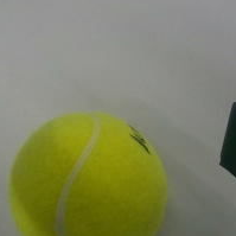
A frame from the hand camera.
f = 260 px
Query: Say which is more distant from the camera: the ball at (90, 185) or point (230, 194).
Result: Point (230, 194)
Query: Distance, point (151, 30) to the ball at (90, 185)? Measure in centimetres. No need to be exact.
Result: Approx. 13 cm
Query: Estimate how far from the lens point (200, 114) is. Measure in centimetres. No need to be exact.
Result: Approx. 16 cm
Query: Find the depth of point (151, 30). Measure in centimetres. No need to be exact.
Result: Approx. 18 cm
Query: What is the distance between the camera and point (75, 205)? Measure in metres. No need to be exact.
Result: Approx. 0.09 m
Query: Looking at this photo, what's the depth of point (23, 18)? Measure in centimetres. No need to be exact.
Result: Approx. 20 cm
